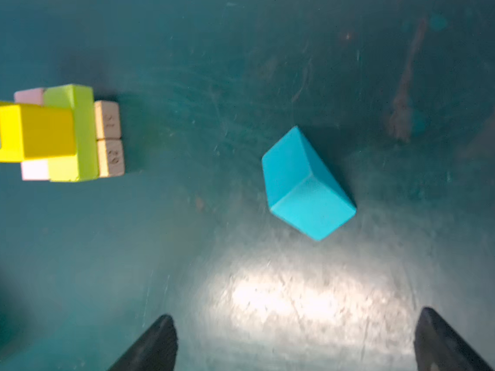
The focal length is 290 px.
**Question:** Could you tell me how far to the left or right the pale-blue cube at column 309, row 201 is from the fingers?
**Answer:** Right: 0.5 in.

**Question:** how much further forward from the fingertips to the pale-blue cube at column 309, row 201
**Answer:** 2.5 in.

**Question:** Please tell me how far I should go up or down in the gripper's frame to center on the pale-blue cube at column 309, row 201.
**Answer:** Up: 0.1 in.

